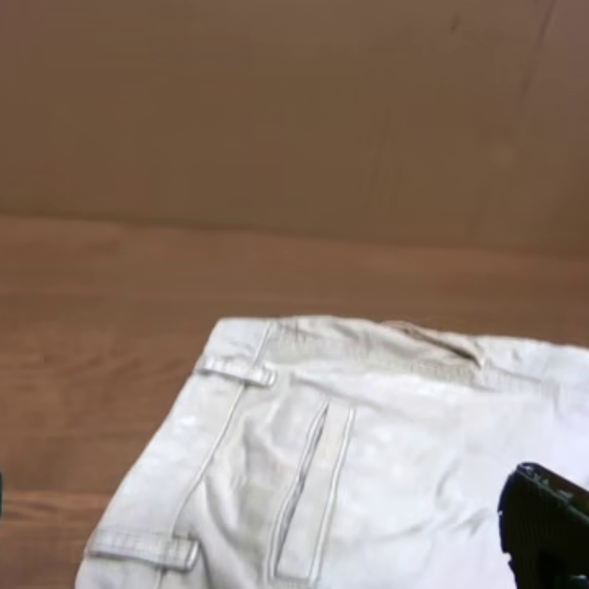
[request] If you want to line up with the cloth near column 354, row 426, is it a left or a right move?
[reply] right
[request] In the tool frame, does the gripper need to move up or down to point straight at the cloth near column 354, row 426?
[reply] down
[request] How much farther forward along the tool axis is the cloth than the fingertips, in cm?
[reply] 18.6
